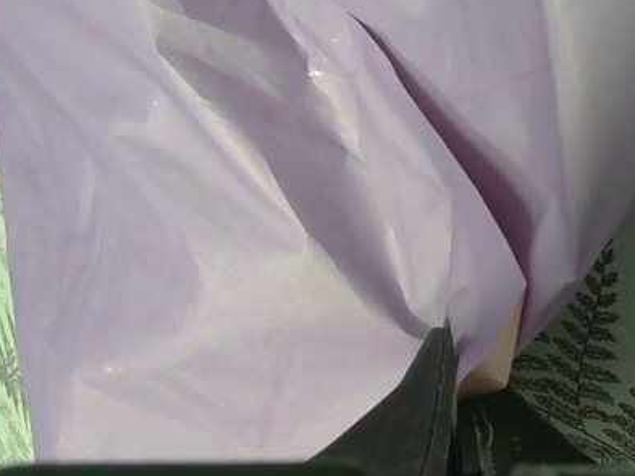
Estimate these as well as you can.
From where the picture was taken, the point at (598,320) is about 0.126 m away.
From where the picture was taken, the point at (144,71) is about 0.198 m away.
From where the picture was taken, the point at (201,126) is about 0.185 m away.
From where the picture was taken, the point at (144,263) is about 0.216 m away.
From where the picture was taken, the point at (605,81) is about 0.108 m away.
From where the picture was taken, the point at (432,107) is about 0.138 m away.
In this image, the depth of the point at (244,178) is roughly 0.177 m.
